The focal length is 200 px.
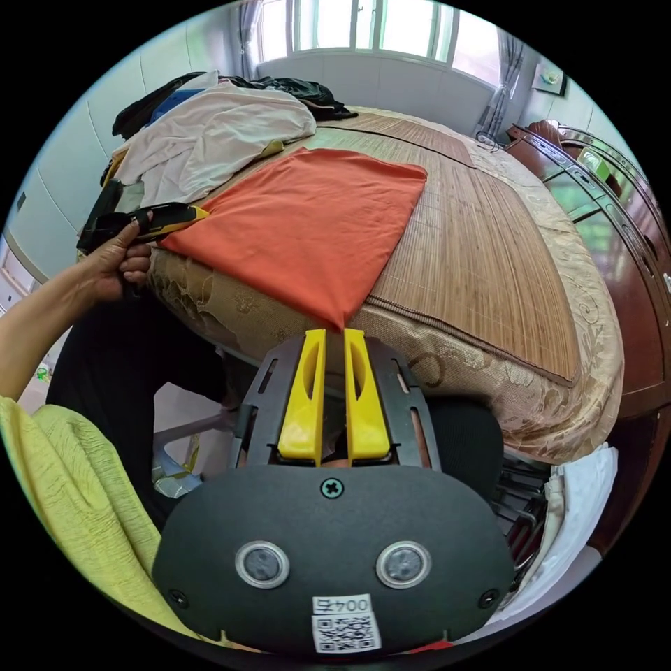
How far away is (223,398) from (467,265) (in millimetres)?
780

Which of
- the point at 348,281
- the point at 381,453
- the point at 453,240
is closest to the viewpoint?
the point at 381,453

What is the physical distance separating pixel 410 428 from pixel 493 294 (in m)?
0.280

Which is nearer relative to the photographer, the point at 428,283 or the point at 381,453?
the point at 381,453

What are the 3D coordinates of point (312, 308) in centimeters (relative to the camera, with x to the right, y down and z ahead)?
(-2.1, -3.4, 19.7)

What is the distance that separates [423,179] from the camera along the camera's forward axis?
311 mm

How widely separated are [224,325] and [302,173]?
1.051 feet

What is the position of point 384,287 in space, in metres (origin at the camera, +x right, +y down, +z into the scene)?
(0.059, -0.062, 0.217)

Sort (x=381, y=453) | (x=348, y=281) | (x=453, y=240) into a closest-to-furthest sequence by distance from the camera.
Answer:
(x=381, y=453) → (x=348, y=281) → (x=453, y=240)

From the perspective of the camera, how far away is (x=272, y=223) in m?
0.235

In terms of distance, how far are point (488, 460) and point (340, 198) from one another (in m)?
0.400

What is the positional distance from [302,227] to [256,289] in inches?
4.10

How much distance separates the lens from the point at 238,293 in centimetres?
23.4

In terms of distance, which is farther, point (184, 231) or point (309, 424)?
point (184, 231)

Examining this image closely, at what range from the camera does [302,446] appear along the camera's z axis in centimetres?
6.2

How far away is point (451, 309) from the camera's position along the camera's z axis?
0.211 m

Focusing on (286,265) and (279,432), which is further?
(286,265)

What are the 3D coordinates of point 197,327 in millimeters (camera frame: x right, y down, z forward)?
(-261, -27, 324)

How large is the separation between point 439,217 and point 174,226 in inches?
17.55

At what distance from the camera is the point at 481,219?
30.2 centimetres

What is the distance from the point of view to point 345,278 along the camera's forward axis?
0.208m

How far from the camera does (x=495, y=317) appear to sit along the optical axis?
0.697ft

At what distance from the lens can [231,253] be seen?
21.7 cm
